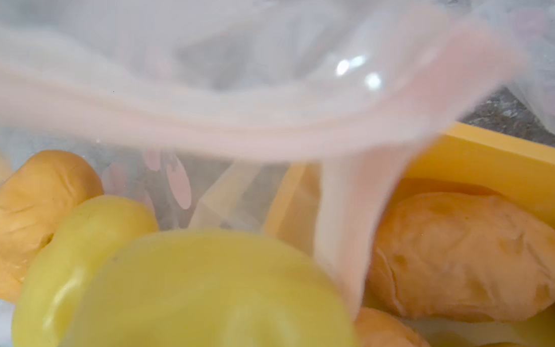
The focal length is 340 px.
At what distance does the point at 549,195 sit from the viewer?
0.21 m

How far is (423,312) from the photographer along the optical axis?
0.659ft

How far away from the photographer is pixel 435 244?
0.20 metres

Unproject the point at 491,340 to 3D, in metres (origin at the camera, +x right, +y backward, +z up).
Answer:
(0.117, -0.233, -0.090)

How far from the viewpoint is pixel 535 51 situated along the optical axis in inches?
11.34

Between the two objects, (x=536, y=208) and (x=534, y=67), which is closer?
(x=536, y=208)

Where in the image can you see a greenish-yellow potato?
[191, 346]

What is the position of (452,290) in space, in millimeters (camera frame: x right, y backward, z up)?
(80, -192, -53)

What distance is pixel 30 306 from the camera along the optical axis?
11.5cm

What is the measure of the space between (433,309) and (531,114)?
0.15 meters

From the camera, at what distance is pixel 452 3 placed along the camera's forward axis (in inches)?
11.77

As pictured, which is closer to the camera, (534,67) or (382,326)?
(382,326)

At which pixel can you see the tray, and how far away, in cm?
(537, 178), 20.1 cm

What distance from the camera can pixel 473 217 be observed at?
200mm

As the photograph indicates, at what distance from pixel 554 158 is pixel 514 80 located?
0.368 feet

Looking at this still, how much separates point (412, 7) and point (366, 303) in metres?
0.21

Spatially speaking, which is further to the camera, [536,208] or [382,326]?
[536,208]

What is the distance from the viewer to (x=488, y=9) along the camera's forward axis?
0.975 ft

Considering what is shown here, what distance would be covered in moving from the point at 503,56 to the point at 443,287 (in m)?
0.17
